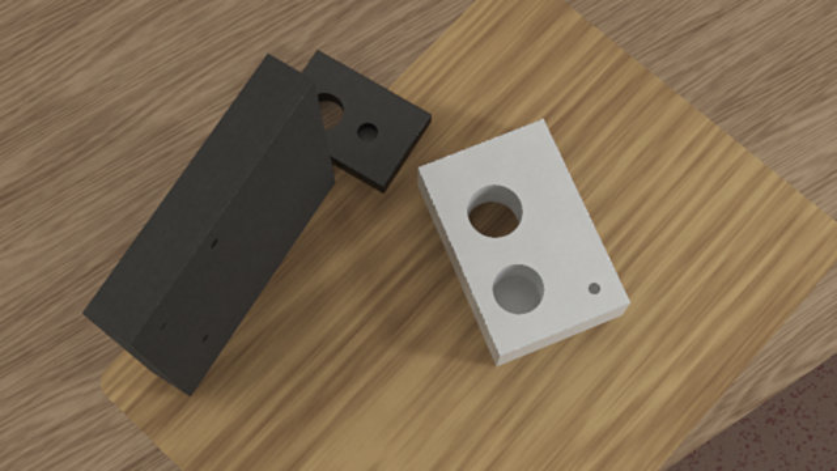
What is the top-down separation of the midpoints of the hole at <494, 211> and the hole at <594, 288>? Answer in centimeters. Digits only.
8.7
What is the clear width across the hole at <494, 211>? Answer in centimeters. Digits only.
3.9
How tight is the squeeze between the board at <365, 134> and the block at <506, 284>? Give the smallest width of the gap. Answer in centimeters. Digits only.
1.7
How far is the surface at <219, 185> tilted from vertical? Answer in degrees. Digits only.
90
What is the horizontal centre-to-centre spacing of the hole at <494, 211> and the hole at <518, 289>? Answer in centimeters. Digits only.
5.8
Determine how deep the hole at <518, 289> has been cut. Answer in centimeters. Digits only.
3.1
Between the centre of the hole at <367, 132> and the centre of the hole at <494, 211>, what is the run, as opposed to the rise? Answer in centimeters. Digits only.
11.3
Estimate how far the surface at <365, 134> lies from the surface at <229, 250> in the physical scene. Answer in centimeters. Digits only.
19.0
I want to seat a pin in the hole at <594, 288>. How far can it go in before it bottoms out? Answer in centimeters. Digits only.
0.7
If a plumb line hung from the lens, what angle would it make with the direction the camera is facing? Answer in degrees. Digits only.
17
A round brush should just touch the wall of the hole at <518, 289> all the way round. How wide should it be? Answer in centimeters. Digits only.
3.6
